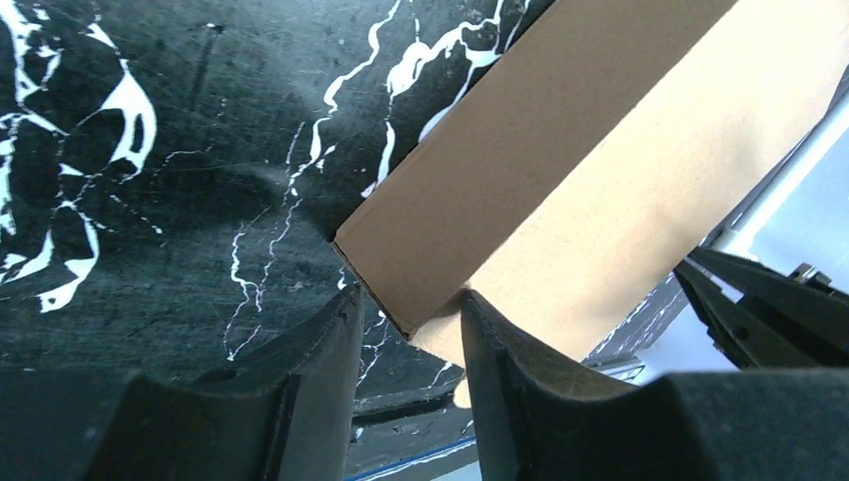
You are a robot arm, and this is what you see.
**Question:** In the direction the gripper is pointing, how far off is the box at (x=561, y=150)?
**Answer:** ~36 mm.

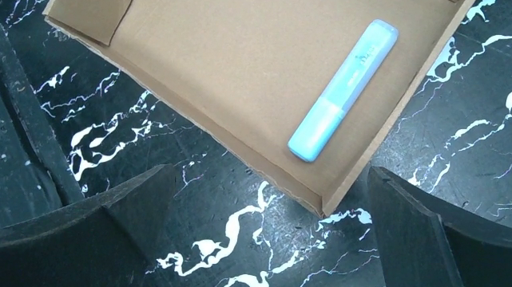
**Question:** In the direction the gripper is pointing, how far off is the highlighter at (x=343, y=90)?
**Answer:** ~102 mm.

